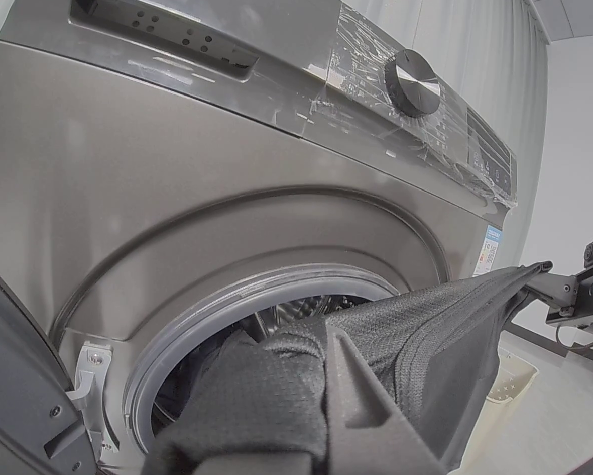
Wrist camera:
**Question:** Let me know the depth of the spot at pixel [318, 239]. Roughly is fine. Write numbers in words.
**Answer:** twenty-one centimetres

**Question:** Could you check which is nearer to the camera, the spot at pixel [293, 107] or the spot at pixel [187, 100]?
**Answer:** the spot at pixel [187, 100]

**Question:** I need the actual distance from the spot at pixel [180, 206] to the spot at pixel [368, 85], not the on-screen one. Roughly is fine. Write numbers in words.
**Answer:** sixteen centimetres

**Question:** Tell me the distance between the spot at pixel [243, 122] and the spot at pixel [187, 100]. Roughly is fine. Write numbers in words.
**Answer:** four centimetres

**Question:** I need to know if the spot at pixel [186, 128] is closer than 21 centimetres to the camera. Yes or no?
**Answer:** yes

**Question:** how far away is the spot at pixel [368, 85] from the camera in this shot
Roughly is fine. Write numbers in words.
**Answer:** seventeen centimetres

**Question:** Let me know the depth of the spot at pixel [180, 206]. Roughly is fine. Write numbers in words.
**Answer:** fifteen centimetres

